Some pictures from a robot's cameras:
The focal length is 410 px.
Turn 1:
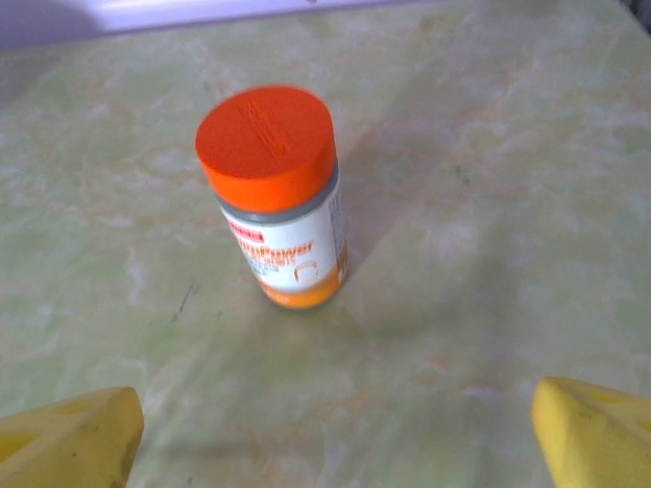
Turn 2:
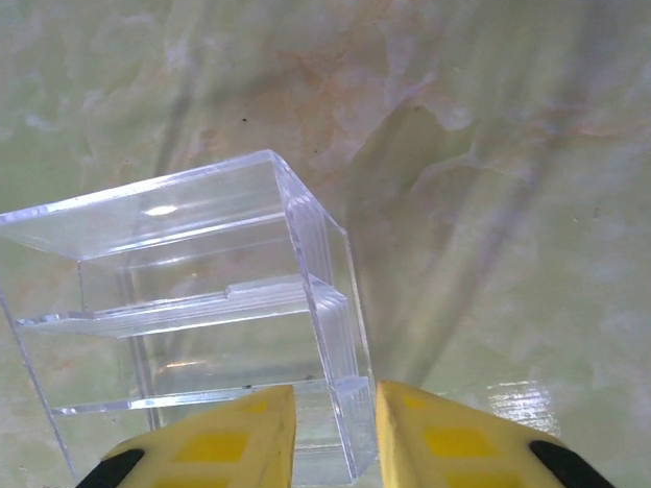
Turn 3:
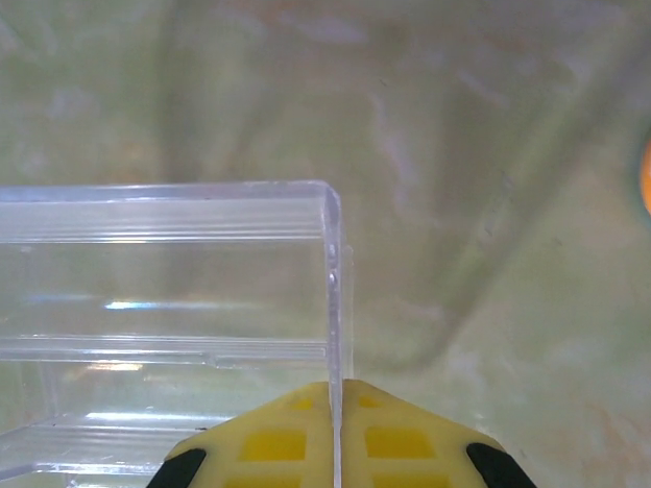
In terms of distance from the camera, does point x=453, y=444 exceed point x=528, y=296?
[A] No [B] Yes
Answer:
A
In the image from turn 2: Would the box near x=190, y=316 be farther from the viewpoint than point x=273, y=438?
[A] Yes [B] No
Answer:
A
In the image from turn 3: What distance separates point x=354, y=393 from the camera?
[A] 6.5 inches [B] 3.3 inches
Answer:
B
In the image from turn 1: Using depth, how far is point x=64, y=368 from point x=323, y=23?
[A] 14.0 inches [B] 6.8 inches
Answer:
A
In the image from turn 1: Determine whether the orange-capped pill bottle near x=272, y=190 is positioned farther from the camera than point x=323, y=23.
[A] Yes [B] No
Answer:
B
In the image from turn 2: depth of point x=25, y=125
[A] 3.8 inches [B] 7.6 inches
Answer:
B
